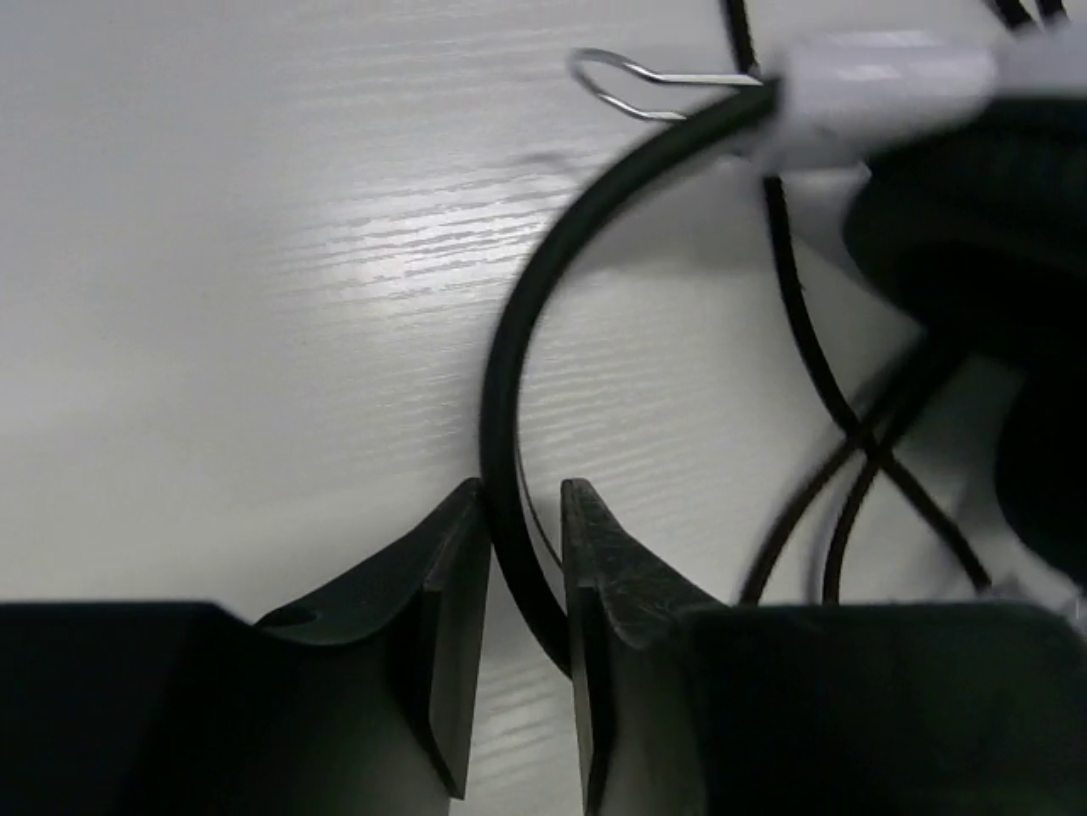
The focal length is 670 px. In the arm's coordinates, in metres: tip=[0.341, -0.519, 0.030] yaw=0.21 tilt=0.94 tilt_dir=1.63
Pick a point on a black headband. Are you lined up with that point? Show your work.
Black headband: at (508, 339)
Going straight down, the gripper lands at: (522, 490)
Gap right in the image ≈ -0.004 m
Gap up in the image ≈ 0.034 m
Image right, in the arm's axes = (cos(yaw), sin(yaw)) = (cos(0.21), sin(0.21)) = (0.978, 0.208)
Image up, in the arm's axes = (-sin(yaw), cos(yaw)) = (-0.208, 0.978)
Move = gap right × image right + gap up × image up = -0.004 × (0.978, 0.208) + 0.034 × (-0.208, 0.978) = (-0.011, 0.032) m
Target = tip + move = (0.341, -0.519) + (-0.011, 0.032) = (0.330, -0.487) m
Length of the move = √((-0.011)² + 0.032²) = 0.034 m
Lined up (within 0.02 m)? 0.034 ≥ 0.02, so no
